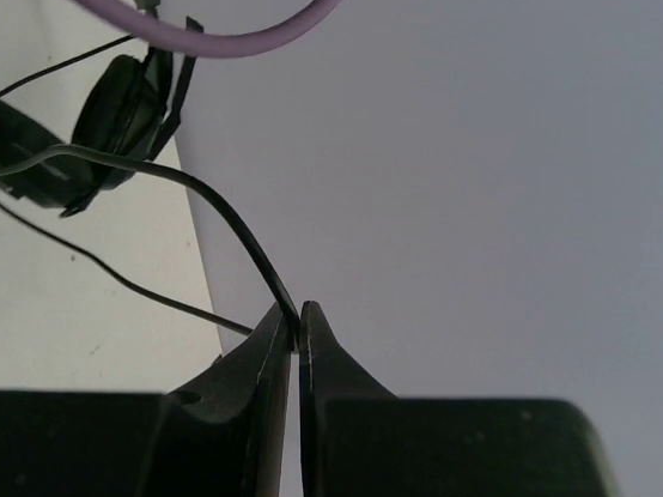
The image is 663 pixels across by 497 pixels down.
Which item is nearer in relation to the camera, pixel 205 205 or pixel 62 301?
pixel 62 301

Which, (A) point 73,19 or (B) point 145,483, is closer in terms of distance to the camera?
(B) point 145,483

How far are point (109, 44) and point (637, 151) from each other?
593 mm

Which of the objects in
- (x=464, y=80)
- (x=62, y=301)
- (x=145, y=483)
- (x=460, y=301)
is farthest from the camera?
(x=460, y=301)

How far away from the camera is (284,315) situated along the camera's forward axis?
0.121 m

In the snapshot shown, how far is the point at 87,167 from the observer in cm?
30.3

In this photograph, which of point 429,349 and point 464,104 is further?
point 429,349

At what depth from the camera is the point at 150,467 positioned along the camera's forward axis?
0.030m

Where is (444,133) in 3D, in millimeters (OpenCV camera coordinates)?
(132, -135, 554)

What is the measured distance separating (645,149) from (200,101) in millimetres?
531

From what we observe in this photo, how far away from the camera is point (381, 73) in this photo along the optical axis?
0.547m

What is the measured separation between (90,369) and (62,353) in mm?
45

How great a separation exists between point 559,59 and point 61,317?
58.9cm

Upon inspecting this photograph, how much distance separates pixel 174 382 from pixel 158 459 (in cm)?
69.8

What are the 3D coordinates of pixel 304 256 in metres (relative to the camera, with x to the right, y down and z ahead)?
(-0.039, 0.012, 0.678)

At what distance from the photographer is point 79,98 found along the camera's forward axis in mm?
500

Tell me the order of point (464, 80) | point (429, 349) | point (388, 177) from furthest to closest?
point (429, 349)
point (388, 177)
point (464, 80)

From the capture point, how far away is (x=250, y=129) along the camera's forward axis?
62.2 cm

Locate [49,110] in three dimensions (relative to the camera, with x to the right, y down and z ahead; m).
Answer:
(-0.288, -0.141, 0.465)

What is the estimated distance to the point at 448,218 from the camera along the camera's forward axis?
23.41 inches

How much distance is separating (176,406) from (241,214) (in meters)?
0.661

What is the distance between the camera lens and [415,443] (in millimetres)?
32

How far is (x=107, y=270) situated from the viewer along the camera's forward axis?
21.29 inches
